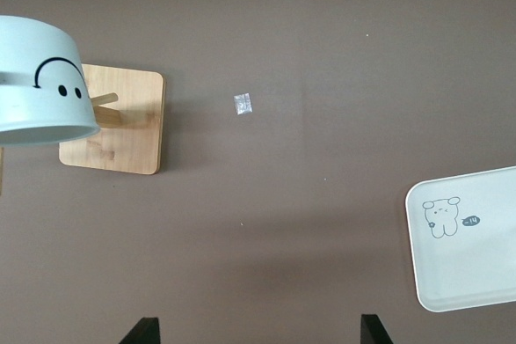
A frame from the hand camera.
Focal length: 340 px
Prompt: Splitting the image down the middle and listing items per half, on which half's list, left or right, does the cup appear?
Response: left

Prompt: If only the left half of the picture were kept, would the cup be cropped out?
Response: no

